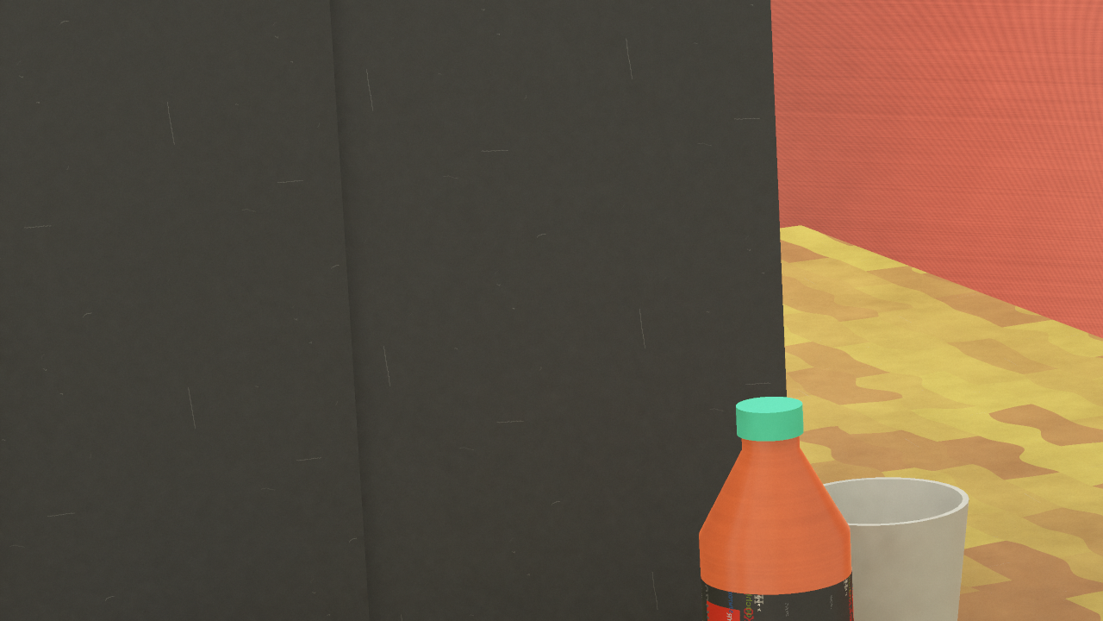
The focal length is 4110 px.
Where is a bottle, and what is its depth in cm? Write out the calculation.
Position in the image: (775, 529)
Edge pixels: (709, 512), (836, 507)
Apparent size = √((836 - 709)² + (512 - 507)²) = 127 px
True size ≈ 5.7 cm
Depth = focal length × true size / apparent size = 4110 × 5.7 / 127 = 184.5 cm
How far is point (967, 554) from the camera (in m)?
2.29
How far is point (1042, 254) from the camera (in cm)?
524.0
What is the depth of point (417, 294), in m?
1.92
